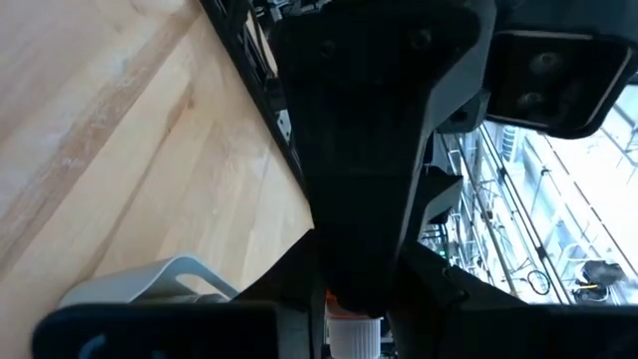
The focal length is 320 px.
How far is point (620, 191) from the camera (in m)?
2.943
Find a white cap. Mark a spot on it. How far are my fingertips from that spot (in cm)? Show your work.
Where the fingertips would meet: at (352, 235), depth ~ 10.9 cm
White cap: at (355, 333), depth ~ 8.2 cm
Ahead = object depth - fingertip depth = 8.2 - 10.9 = -2.7 cm
Right of the fingertips ~ -0.2 cm
Down from the fingertips ~ 2.0 cm
Straight-line distance = sqrt(ahead**2 + right**2 + down**2) = sqrt((-2.7)**2 + (-0.2)**2 + 2.0**2) = 3.4 cm
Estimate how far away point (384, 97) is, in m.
0.076
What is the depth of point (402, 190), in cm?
7.5
